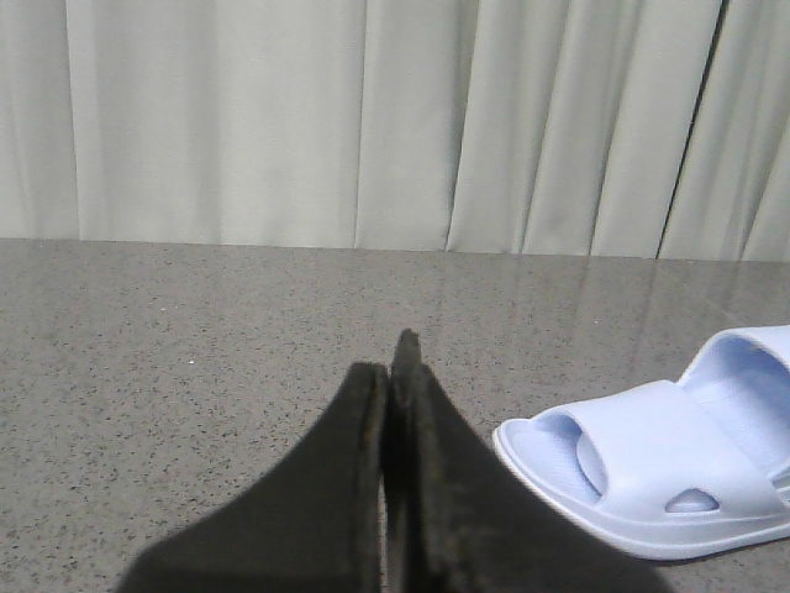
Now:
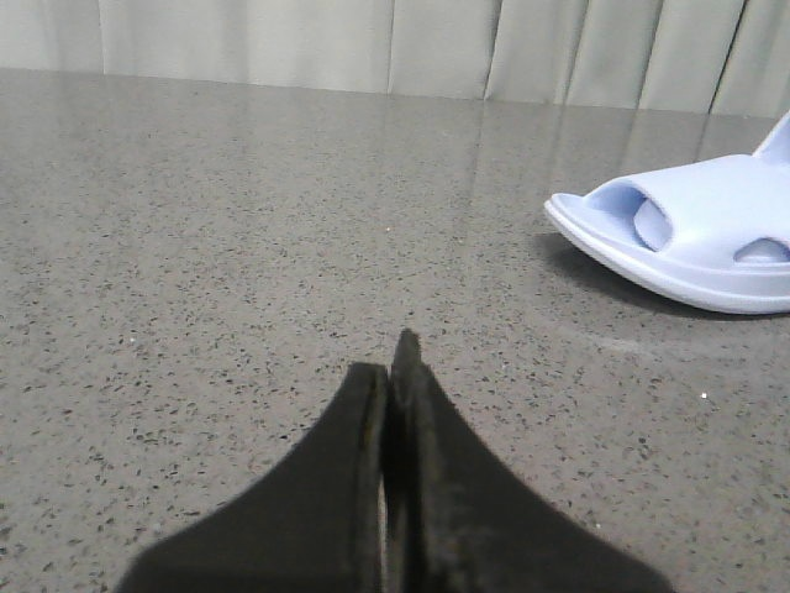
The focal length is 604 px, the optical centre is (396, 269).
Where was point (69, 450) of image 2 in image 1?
out of view
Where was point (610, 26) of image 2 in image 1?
[560, 184]
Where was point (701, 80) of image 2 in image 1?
[647, 228]
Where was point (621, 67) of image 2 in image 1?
[572, 218]
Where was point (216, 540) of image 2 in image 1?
on the gripper
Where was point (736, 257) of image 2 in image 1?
[667, 508]
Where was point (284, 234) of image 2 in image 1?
[246, 470]
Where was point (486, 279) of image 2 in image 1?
hidden
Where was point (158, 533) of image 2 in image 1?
out of view
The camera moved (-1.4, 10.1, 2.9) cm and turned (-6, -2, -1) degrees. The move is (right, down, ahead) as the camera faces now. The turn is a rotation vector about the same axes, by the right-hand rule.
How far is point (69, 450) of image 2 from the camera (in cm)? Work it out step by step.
In image 1: out of view, so can't triangulate
Depth ≈ 19.7 cm
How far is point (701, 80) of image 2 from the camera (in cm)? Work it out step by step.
In image 1: (647, 228)
Lens distortion: small
With the camera's turn undone = (647, 228) rotated by (6, 2, 1) degrees = (677, 167)
Parallax in y = 167 - 80 = 87 px
Pixels from centre = 167 - 269 = -102 px
Depth = (focal length × move down - pixels from centre × move ahead) / parallax = (604 × 10.1 - (-102) × 2.9) / 87 = (6100.4 - (-295.8)) / 87 = 6396.2 / 87 = 73.5 cm
